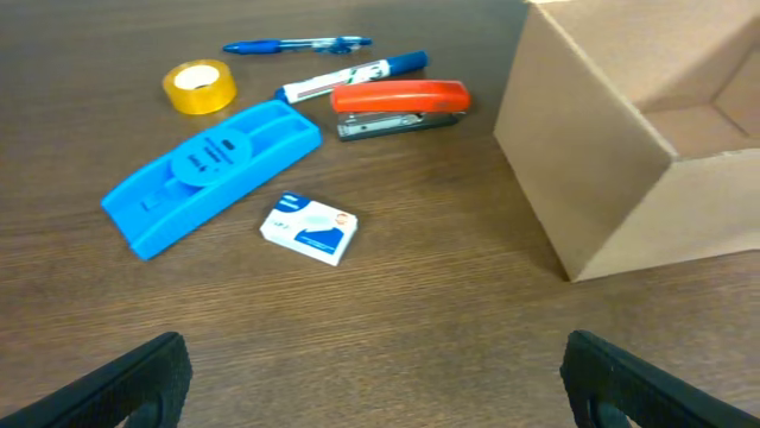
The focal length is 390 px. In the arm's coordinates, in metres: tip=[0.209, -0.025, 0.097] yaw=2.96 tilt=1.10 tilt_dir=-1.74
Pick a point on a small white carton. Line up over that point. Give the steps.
Small white carton: at (308, 228)
Where the gripper would land: (382, 423)
Error right in the picture ≈ -0.045 m
Error up in the picture ≈ 0.102 m
Picture right, in the arm's axes = (cos(yaw), sin(yaw)) = (cos(2.96), sin(2.96)) = (-0.984, 0.181)
Picture up, in the arm's axes = (-sin(yaw), cos(yaw)) = (-0.181, -0.984)
Move = error right * picture right + error up * picture up = -0.045 * (-0.984, 0.181) + 0.102 * (-0.181, -0.984) = (0.026, -0.109) m
Target = tip + move = (0.209, -0.025) + (0.026, -0.109) = (0.235, -0.134) m
Distance to move = sqrt(0.026^2 + (-0.109)^2) = 0.112 m
Lined up before moving (within 0.02 m)? 0.112 >= 0.02, so no
